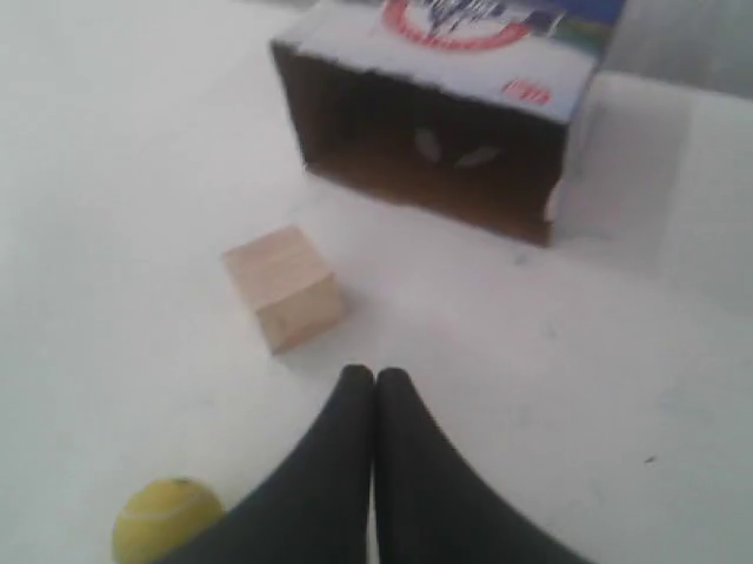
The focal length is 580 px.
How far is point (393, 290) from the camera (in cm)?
45.4
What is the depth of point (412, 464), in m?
0.081
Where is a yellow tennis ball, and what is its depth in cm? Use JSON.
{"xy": [171, 510], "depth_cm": 30.6}
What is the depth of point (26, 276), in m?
0.483
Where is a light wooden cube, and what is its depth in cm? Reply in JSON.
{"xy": [286, 282], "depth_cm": 38.8}
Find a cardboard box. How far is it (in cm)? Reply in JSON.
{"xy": [492, 94], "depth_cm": 39.7}
